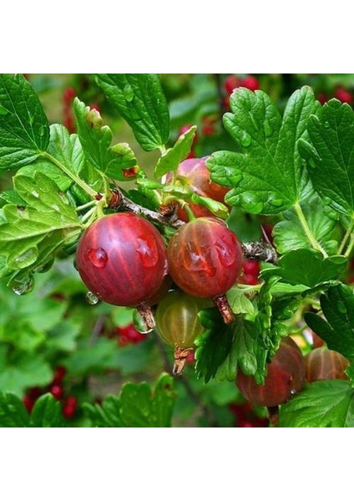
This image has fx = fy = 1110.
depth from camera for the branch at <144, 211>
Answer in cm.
27.8
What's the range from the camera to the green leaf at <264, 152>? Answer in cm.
29.1
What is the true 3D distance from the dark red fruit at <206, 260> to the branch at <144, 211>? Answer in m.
0.023
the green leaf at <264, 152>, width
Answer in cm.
3.0
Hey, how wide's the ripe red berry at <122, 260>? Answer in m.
0.021
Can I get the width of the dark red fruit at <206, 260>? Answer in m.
0.018
